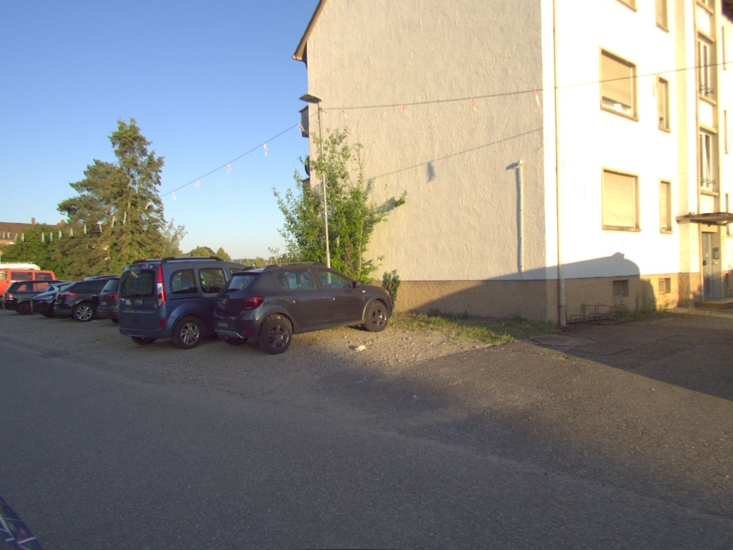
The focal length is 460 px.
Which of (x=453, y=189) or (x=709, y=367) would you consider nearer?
(x=709, y=367)

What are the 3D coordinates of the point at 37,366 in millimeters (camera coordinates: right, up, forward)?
(-5896, -1604, 8012)

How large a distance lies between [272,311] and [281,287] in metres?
0.52

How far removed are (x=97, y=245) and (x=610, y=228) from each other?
6043 cm

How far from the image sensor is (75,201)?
57.0m

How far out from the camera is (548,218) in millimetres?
9566

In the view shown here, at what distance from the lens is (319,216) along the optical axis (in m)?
13.5

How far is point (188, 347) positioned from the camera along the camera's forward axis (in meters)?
9.17

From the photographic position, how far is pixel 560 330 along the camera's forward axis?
8747 millimetres

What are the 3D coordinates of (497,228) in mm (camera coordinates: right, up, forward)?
(3000, 1037, 10541)

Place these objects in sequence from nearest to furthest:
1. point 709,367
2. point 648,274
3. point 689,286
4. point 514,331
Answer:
point 709,367, point 514,331, point 648,274, point 689,286

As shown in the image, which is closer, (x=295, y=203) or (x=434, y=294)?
(x=434, y=294)

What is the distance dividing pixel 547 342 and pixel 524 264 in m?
2.71

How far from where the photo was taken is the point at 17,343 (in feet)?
37.2

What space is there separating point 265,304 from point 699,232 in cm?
1268

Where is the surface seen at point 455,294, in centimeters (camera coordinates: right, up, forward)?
(225, -48, 1161)

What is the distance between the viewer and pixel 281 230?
47.2ft

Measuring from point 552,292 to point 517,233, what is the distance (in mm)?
1451

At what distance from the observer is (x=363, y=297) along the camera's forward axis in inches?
378

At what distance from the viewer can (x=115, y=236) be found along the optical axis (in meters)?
53.4

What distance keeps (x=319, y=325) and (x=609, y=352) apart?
4.94 m

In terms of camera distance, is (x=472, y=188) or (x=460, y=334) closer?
(x=460, y=334)

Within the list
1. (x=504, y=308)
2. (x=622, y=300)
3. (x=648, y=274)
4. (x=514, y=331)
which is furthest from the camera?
(x=648, y=274)
